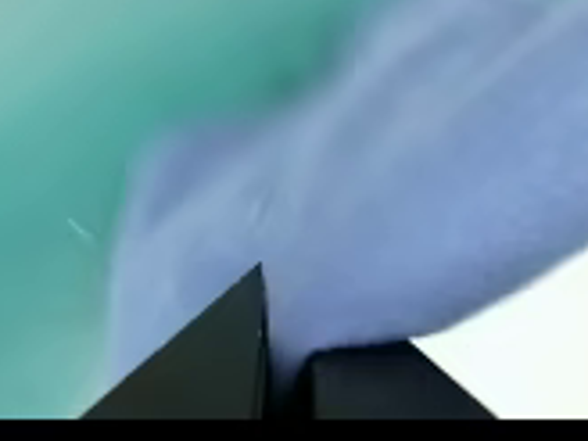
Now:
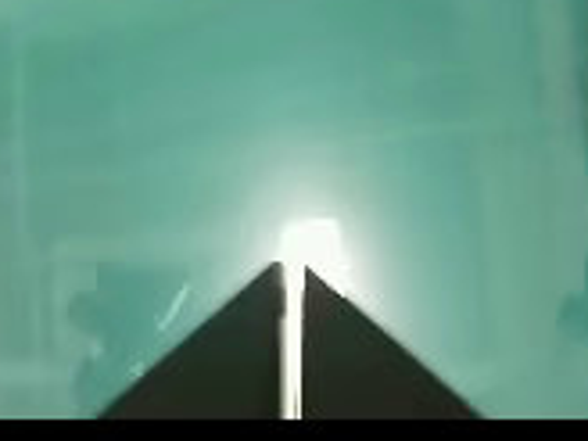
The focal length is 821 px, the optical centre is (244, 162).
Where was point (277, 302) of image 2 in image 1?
on the gripper
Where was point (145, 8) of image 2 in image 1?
out of view
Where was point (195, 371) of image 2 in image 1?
on the gripper
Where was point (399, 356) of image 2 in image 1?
on the gripper
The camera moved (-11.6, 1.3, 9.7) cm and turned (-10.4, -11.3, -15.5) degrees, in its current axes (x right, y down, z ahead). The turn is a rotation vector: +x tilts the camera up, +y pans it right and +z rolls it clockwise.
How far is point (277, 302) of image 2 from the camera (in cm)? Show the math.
Same point in image 1: it moves with the camera, so can't triangulate
Depth ≈ 14.5 cm
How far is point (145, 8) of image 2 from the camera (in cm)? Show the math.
Same point in image 1: out of view, so can't triangulate
Depth ≈ 51.4 cm
